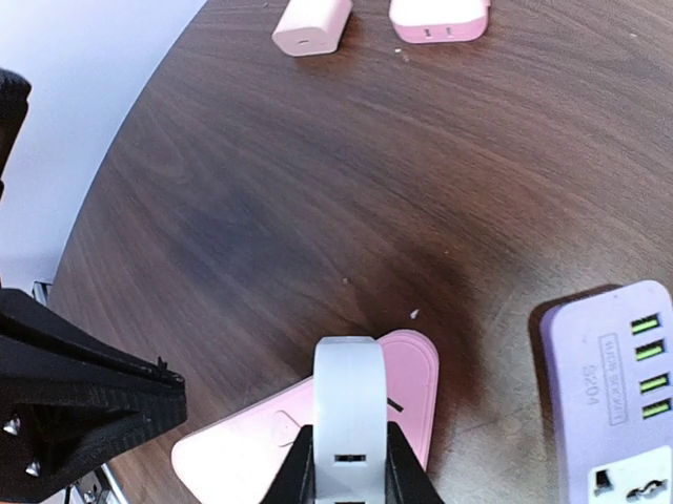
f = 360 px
From the camera's viewpoint, the farther of the point at column 445, row 185 and the point at column 516, row 341 is the point at column 445, row 185.
From the camera's viewpoint, the farther of the point at column 506, row 53 and the point at column 115, row 411 is the point at column 506, row 53.
From the camera's viewpoint, the farther of the point at column 255, row 69 and the point at column 291, row 339 is the point at column 255, row 69.
